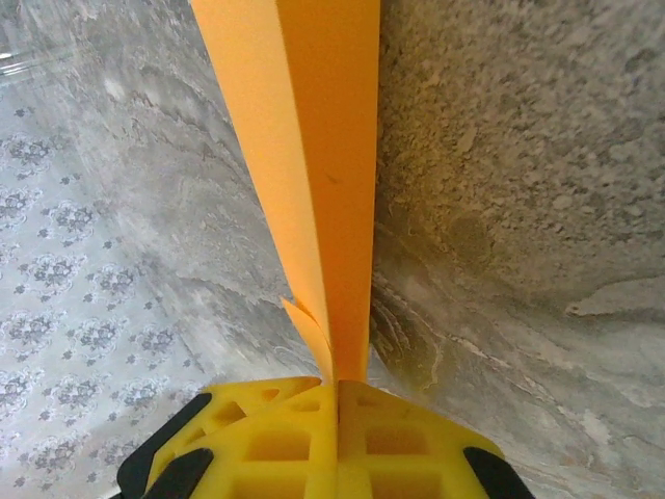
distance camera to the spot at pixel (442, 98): 0.077 meters
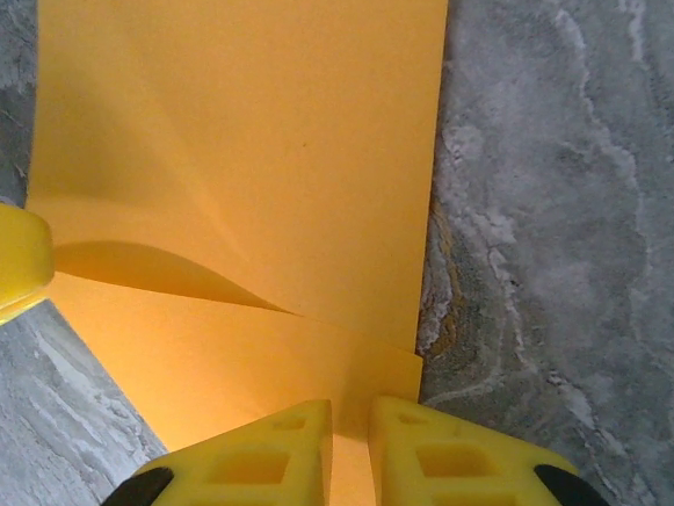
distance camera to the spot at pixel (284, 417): 0.082 meters
